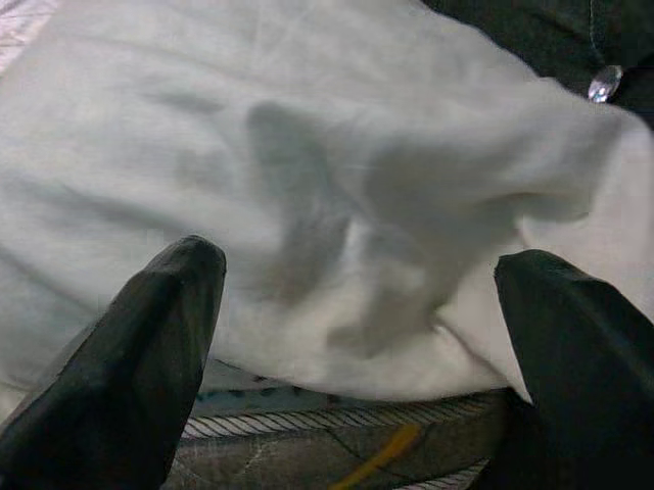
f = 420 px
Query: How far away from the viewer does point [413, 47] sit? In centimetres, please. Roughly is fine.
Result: 17 cm
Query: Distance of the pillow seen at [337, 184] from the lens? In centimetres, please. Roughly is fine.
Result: 14 cm
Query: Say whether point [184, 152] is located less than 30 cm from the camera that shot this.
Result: Yes
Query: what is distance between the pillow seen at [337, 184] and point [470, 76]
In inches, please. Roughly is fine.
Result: 3 in
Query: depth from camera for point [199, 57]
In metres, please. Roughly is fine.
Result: 0.16 m
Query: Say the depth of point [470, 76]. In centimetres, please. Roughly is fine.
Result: 16 cm
